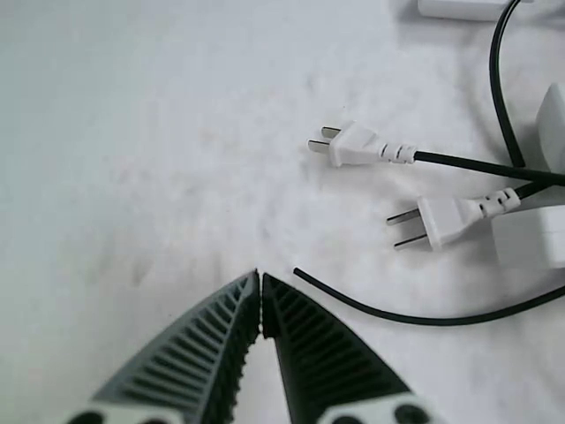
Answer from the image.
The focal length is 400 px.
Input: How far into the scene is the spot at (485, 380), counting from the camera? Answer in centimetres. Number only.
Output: 14.6
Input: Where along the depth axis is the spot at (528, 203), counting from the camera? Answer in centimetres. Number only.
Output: 16.0
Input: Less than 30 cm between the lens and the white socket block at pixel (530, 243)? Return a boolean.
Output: True
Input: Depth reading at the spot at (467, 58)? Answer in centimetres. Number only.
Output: 18.3
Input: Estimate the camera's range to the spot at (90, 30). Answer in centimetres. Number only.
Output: 24.1
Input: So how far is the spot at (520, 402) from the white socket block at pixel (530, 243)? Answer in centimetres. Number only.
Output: 5.8
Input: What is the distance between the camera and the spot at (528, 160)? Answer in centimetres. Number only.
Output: 16.6
